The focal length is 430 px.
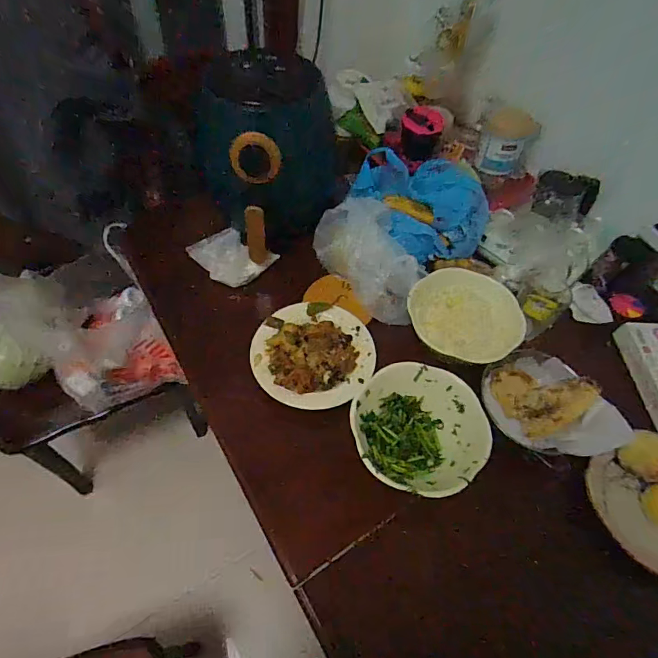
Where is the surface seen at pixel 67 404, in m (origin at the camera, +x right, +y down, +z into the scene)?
(-0.635, 0.184, 1.043)

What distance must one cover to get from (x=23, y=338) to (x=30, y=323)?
0.037 metres

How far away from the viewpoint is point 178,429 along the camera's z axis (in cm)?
142.8

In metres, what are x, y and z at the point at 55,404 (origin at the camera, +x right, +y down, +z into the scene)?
(-0.668, 0.184, 1.050)

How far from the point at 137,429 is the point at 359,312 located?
94.6cm

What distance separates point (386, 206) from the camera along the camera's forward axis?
805mm

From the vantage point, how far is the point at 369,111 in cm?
112.4

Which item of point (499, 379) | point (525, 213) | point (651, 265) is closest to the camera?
point (499, 379)

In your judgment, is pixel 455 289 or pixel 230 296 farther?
pixel 230 296

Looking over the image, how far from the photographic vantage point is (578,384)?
682 millimetres

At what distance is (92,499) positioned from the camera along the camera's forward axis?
4.321ft

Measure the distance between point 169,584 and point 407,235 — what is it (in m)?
1.246

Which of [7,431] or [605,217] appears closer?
[605,217]

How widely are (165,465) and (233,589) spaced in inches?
18.94

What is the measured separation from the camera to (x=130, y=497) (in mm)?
1360

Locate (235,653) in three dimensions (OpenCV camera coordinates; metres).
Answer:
(-0.308, 1.072, 1.419)

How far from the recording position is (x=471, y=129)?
1040 millimetres

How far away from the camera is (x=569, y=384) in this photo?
2.265 feet

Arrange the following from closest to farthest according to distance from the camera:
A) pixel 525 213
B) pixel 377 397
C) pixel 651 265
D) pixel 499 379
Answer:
1. pixel 377 397
2. pixel 499 379
3. pixel 651 265
4. pixel 525 213

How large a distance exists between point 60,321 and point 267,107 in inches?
27.17

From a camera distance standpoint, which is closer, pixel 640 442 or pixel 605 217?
pixel 640 442

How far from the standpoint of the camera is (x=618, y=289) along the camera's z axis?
0.843 metres

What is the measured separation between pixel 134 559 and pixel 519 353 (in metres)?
1.268
